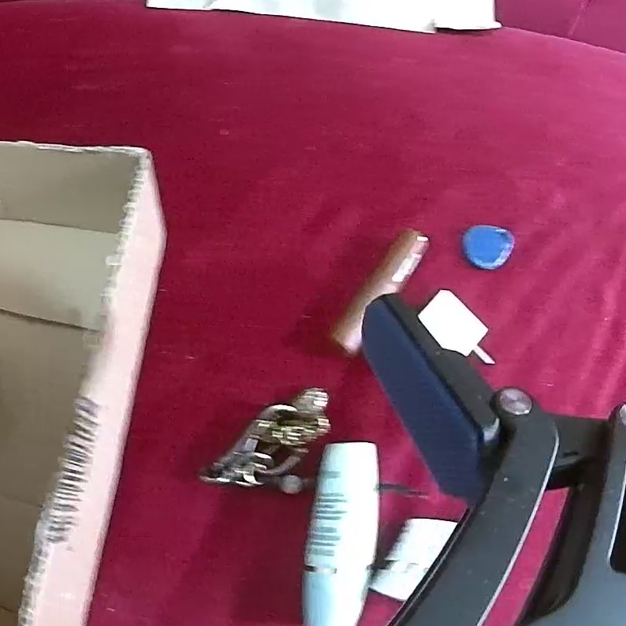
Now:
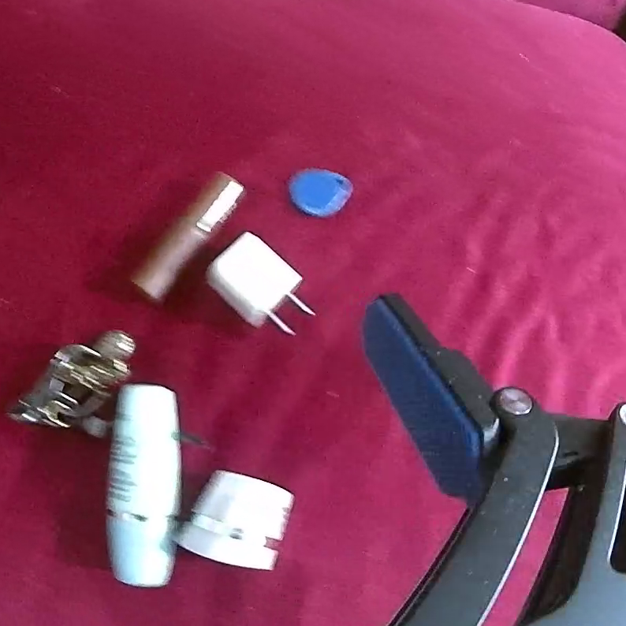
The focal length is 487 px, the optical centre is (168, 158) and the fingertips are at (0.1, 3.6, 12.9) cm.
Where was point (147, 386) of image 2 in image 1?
[355, 443]
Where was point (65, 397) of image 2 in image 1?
[260, 456]
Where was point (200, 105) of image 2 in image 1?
[372, 156]
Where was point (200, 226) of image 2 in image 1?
[394, 280]
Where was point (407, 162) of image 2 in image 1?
[555, 216]
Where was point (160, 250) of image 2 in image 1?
[357, 305]
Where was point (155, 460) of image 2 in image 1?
[361, 514]
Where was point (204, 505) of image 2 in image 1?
[399, 552]
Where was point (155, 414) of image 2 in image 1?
[362, 469]
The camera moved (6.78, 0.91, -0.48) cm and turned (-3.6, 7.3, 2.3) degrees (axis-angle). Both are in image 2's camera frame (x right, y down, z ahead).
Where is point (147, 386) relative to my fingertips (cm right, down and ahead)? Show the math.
Match in image 1: (355, 443)
Lens distortion: too large to triangulate
Estimated depth ≈ 18.4 cm
Right of the camera ≈ -0.8 cm
Down from the camera ≈ 9.4 cm
Offset = (right, down, depth) - fingertips = (-0.8, 9.4, 18.4) - (0.1, 3.6, 12.9) = (-0.9, 5.8, 5.5) cm
Between the fingers? no
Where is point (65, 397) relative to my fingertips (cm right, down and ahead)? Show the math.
Match in image 1: (260, 456)
Lens distortion: too large to triangulate
Estimated depth ≈ 19.4 cm
Right of the camera ≈ -4.6 cm
Down from the camera ≈ 10.6 cm
Offset = (right, down, depth) - fingertips = (-4.6, 10.6, 19.4) - (0.1, 3.6, 12.9) = (-4.7, 7.0, 6.5) cm
Between the fingers? no
